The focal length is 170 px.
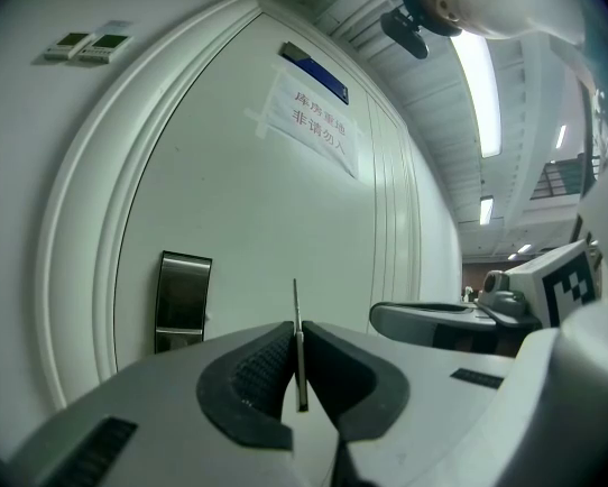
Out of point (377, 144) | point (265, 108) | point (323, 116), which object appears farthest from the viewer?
point (377, 144)

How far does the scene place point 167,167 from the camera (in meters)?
0.188

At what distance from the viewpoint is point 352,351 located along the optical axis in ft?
0.222

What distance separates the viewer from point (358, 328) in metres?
0.436

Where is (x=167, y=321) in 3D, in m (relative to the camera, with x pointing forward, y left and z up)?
(0.172, 0.177, -0.104)

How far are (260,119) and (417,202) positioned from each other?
2.729 ft

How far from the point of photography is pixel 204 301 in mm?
208

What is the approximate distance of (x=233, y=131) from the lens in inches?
9.93

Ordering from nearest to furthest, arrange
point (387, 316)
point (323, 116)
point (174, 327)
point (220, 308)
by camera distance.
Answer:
point (387, 316) < point (174, 327) < point (220, 308) < point (323, 116)

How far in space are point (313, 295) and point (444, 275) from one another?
162.1 centimetres

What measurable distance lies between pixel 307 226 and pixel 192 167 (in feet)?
0.765

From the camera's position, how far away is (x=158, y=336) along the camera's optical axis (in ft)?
0.530

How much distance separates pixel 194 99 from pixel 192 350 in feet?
1.186

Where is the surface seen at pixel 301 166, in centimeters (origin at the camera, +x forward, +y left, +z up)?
(34.3, 0.5, 16.5)

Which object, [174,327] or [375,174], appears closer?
[174,327]

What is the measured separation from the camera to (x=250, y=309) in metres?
0.258

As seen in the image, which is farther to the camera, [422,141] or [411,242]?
[422,141]

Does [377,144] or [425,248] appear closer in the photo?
[377,144]

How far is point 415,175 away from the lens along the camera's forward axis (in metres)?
0.814

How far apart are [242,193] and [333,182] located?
23.6 centimetres

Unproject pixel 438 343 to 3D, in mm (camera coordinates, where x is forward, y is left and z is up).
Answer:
(101, -104, -77)

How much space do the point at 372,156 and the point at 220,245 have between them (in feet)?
1.939

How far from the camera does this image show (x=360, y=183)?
481mm
